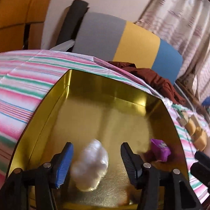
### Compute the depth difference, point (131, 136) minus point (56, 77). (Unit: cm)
-7.2 cm

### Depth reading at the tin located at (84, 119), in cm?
20.6 cm

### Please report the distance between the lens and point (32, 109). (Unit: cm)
18.2 cm

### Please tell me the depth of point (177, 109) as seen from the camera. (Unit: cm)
43.3 cm

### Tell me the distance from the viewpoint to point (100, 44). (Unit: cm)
83.3 cm

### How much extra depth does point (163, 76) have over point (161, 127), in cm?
74.2 cm

